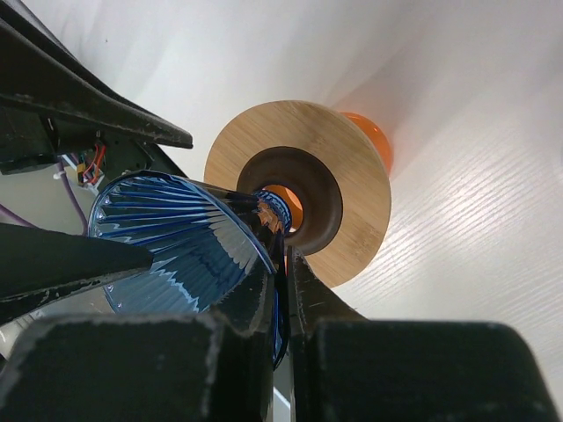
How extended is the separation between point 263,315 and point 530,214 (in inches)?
11.38

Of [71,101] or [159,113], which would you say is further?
[159,113]

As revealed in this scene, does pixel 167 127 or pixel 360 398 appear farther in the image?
pixel 167 127

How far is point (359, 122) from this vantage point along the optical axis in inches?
11.84

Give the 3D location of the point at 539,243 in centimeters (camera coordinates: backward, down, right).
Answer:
(-28.3, 2.6, 21.2)

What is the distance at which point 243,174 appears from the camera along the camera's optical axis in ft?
0.680

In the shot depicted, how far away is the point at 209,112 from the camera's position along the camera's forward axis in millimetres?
368

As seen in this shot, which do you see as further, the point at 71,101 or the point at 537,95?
the point at 537,95

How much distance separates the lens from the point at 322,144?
0.611 ft

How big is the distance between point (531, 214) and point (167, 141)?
0.956 feet

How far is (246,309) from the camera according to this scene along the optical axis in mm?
80

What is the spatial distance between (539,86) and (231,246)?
251 millimetres

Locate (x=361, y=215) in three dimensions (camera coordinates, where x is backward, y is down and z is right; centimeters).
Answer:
(-19.0, 0.1, 4.2)

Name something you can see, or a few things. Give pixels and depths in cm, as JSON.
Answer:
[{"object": "wooden collar", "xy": [352, 176], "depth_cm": 18.6}]

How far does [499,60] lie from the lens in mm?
254

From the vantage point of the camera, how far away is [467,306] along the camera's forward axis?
32.5cm

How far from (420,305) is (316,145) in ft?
0.770

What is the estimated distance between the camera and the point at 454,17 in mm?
257
